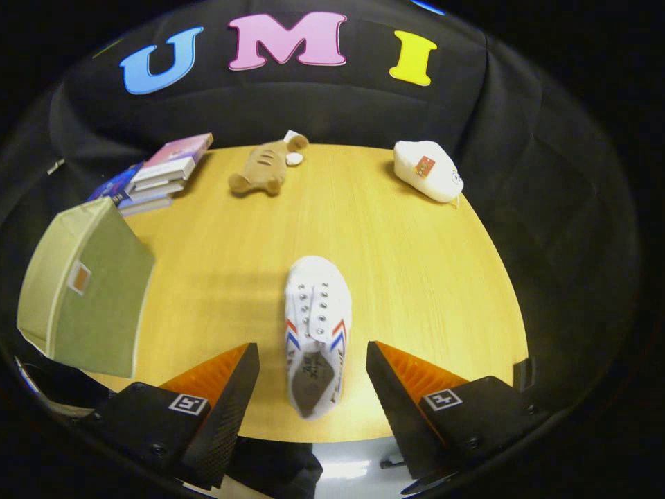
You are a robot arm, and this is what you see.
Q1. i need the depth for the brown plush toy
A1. Around 431 mm

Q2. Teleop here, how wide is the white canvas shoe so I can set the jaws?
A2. Around 67 mm

